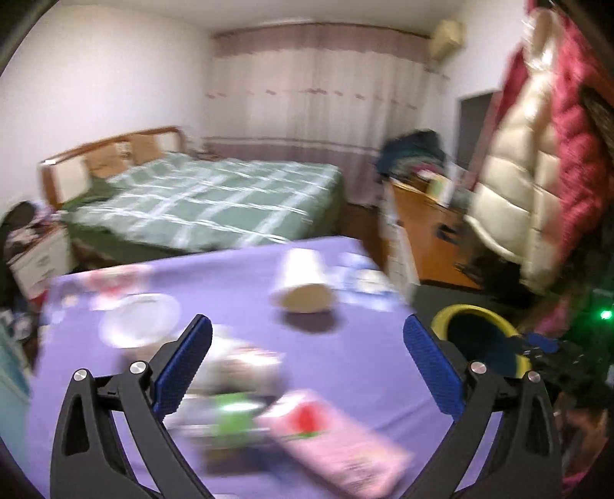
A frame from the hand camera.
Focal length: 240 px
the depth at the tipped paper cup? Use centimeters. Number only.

30.1

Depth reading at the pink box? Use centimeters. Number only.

14.5

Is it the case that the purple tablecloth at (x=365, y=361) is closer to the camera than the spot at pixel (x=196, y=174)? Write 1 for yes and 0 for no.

1

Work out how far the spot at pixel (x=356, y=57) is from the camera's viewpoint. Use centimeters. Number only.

213.1

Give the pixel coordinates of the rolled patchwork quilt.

Can't see any rolled patchwork quilt

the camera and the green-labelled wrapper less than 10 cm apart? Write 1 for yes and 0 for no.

0

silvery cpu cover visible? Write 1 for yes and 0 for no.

0

